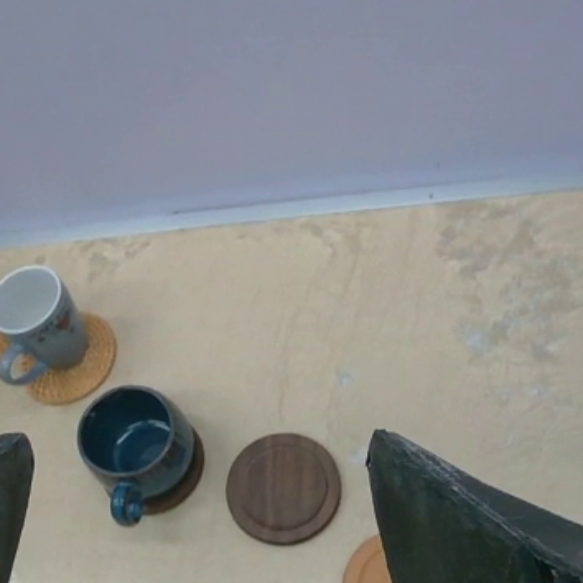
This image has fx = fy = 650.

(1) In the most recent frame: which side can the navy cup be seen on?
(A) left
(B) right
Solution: A
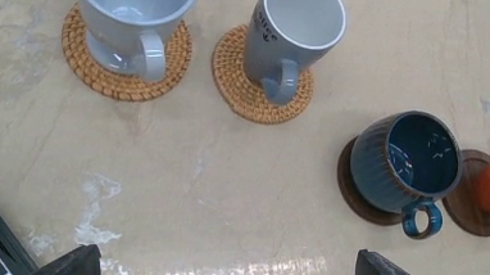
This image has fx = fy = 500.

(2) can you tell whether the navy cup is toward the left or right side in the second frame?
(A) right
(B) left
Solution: A
